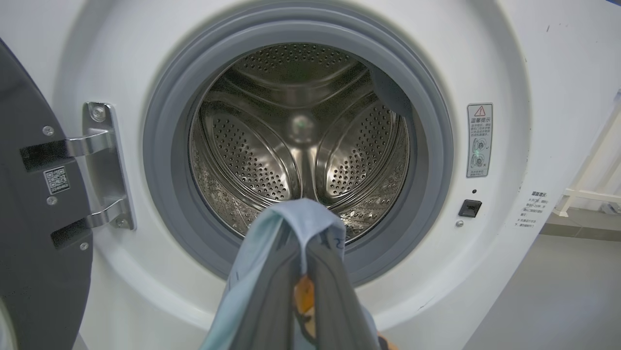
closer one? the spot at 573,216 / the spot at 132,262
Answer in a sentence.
The spot at 132,262 is closest.
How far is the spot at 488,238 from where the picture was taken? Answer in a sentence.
I'd say 10.9 inches.
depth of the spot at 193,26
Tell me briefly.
Approximately 7.4 inches.
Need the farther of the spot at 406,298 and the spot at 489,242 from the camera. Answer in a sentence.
The spot at 406,298 is further away.
